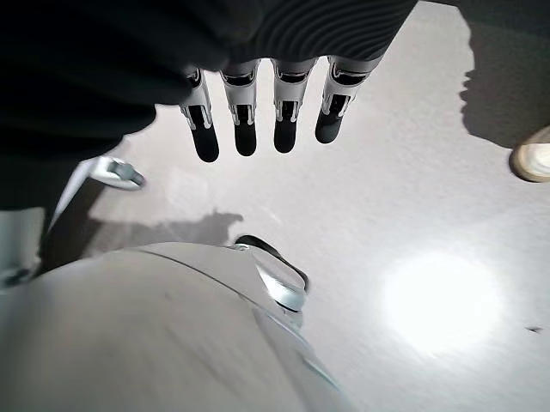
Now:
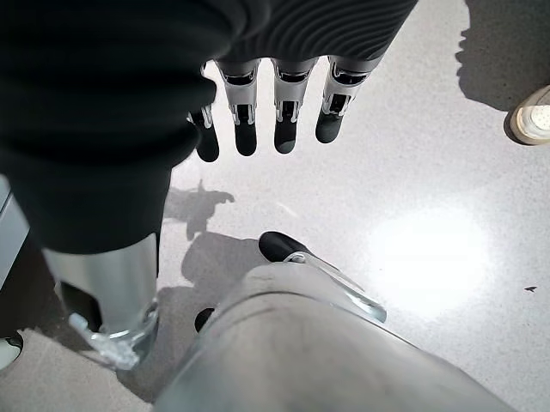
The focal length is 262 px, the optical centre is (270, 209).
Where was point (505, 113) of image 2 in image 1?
[509, 150]
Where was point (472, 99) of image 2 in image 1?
[475, 135]
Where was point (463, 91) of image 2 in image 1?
[467, 127]
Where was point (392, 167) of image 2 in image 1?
[394, 197]
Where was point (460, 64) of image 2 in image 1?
[464, 102]
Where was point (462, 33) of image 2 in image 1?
[466, 74]
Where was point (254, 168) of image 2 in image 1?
[261, 190]
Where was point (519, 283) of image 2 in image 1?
[522, 323]
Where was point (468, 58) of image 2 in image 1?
[472, 97]
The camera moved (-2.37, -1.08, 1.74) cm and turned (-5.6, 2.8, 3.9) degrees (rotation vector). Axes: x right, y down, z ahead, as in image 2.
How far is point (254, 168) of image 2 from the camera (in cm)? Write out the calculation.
Match in image 1: (261, 190)
Lens distortion: small
With the camera's turn undone = (261, 190) rotated by (5.6, -2.8, -3.9) degrees = (246, 165)
Disparity in x = 246 - 254 = -8 px, too small to triangulate
Estimated depth: about 67.8 cm
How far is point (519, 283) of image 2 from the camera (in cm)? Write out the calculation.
Match in image 1: (522, 323)
Lens distortion: small
With the camera's turn undone = (522, 323) rotated by (5.6, -2.8, -3.9) degrees = (497, 274)
Disparity in x = 497 - 519 = -22 px
Pixels from centre = 497 - 270 = 227 px
Depth = (focal length * move right - pixels from centre * move ahead) / disparity = (262 * (-2.37) - 227 * 1.74) / (-22) = (-620.94 - 394.98) / (-22) = -1015.92 / (-22) = 46.2 cm
